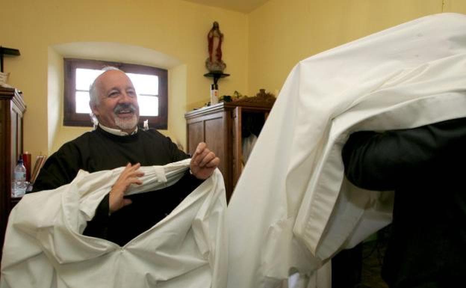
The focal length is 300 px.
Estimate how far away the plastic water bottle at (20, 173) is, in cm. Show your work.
Endpoints: (22, 154), (18, 197)
Actual span: about 29.0 cm
Span in the image = sqrt((22 - 18)^2 + (197 - 154)^2) = 43 px
Depth = focal length * actual span / span in the image = 300 * 29.0 / 43 = 202.3 cm
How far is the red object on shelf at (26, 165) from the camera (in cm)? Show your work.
Endpoints: (26, 152), (27, 181)
Actual span: about 22.2 cm
Span in the image = sqrt((27 - 26)^2 + (181 - 152)^2) = 29 px
Depth = focal length * actual span / span in the image = 300 * 22.2 / 29 = 229.7 cm
